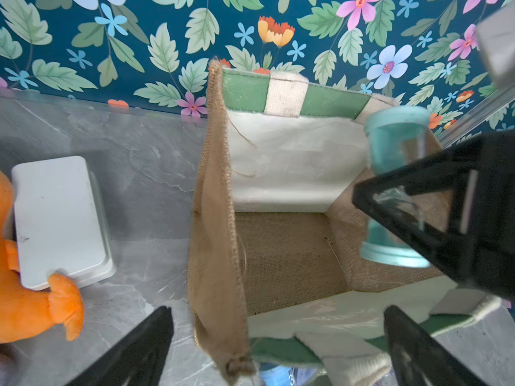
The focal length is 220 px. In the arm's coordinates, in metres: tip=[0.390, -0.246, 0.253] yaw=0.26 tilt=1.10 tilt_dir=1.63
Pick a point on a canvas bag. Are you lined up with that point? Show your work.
Canvas bag: at (288, 298)
Going straight down, the gripper lands at: (216, 338)
Gap right in the image ≈ 0.100 m
Gap up in the image ≈ 0.049 m
Image right, in the arm's axes = (cos(yaw), sin(yaw)) = (cos(0.26), sin(0.26)) = (0.966, 0.257)
Image up, in the arm's axes = (-sin(yaw), cos(yaw)) = (-0.257, 0.966)
Move = gap right * image right + gap up * image up = 0.100 * (0.966, 0.257) + 0.049 * (-0.257, 0.966) = (0.084, 0.073) m
Goal = tip + move = (0.390, -0.246) + (0.084, 0.073) = (0.474, -0.173) m
Distance to move = sqrt(0.084^2 + 0.073^2) = 0.111 m
Lined up (within 0.02 m)? 0.111 >= 0.02, so no
